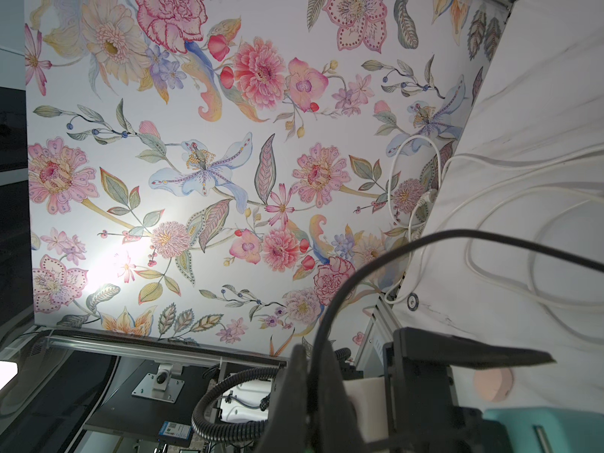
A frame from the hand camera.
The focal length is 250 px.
depth check: pixel x=367, y=205 vs pixel x=524, y=211, which is farther -> pixel x=367, y=205
depth check: pixel x=369, y=136 vs pixel x=254, y=334, which is farther -> pixel x=254, y=334
depth check: pixel x=242, y=321 vs pixel x=70, y=16, which is farther -> pixel x=242, y=321
camera to pixel x=216, y=252 distance pls
[cm] Digits only. -> 69.0
How distant is pixel x=242, y=321 from pixel x=369, y=136, in cm? Digits only. -> 60.4
Pixel x=524, y=211 is how far from pixel x=367, y=205, in cm? Digits only. -> 33.7
